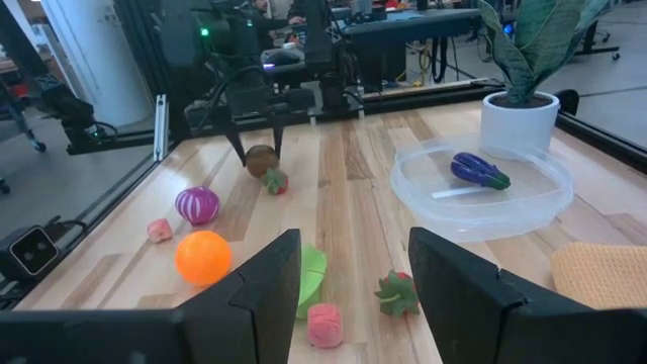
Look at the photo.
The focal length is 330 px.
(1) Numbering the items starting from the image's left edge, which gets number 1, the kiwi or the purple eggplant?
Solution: The kiwi.
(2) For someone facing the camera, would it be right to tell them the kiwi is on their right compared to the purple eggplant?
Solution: Yes.
